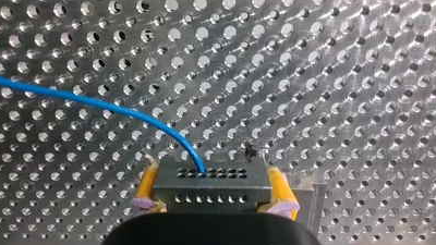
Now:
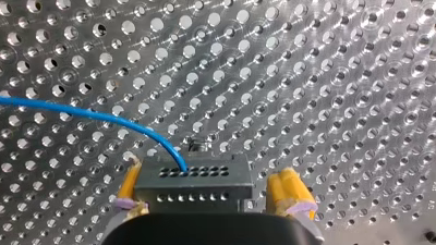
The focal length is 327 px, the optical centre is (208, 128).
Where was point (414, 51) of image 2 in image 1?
out of view
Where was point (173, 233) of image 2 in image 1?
on the gripper
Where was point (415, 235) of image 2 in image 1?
out of view
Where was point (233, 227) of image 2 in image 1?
on the gripper
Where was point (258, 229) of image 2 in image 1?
on the gripper
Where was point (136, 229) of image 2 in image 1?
on the gripper
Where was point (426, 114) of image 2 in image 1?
out of view
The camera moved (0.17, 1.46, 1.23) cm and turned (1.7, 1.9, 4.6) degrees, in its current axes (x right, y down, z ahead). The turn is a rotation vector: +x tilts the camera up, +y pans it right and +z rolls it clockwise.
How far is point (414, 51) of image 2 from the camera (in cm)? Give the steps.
Same point in image 1: out of view, so can't triangulate
Depth ≈ 24.1 cm
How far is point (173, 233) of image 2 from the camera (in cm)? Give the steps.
Same point in image 1: it moves with the camera, so can't triangulate
Depth ≈ 8.0 cm
